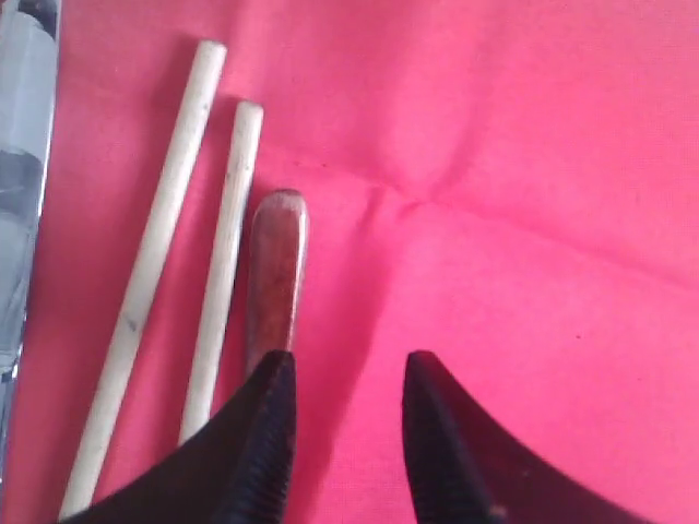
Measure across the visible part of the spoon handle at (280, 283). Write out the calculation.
True span ~ 1.4 cm
Edge pixels: (248, 282), (300, 284)
Span in pixels = sqrt((300 - 248)**2 + (284 - 282)**2) = 52 px
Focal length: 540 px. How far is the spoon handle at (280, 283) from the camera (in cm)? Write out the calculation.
Distance from the camera = focal length * true span / span in pixels = 540 * 1.4 / 52 = 14.5 cm
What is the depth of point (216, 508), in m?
0.063
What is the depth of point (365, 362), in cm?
15.5
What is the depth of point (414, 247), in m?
0.155
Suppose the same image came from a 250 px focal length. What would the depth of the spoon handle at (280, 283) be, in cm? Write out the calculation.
Distance from the camera = focal length * true span / span in pixels = 250 * 1.4 / 52 = 6.7 cm
